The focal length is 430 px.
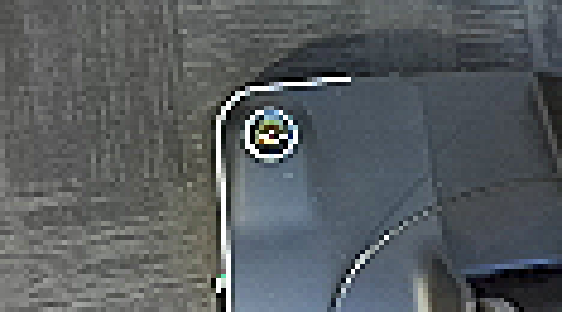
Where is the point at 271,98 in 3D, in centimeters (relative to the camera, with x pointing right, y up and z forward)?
(-0.9, 5.9, 45.0)

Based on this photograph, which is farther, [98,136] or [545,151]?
[98,136]

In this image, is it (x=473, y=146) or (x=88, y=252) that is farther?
(x=88, y=252)

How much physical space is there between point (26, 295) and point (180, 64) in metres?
0.419

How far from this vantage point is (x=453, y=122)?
50.8 cm

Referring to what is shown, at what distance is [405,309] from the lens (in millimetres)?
416

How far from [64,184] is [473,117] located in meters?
0.593

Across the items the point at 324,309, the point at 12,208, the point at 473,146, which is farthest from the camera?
the point at 12,208

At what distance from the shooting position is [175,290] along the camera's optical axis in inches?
26.66

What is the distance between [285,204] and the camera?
0.430 m

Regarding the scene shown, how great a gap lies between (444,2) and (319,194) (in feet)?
1.728

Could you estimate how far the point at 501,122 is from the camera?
0.511 metres

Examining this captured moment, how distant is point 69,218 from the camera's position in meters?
0.673

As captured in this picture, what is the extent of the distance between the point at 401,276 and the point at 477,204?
0.441 ft

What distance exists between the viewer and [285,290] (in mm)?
414

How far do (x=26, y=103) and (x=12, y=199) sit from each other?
0.480 ft

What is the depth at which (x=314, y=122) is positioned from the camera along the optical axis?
45.0cm

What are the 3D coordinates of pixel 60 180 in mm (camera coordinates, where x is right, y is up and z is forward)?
(-334, -37, 676)

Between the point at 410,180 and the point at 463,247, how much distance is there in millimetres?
100

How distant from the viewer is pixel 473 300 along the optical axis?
390 millimetres

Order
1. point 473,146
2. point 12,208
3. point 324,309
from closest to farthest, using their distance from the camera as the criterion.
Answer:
1. point 324,309
2. point 473,146
3. point 12,208

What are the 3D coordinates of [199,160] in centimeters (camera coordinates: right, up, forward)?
(-12.9, -0.8, 69.9)

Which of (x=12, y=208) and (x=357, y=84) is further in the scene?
(x=12, y=208)
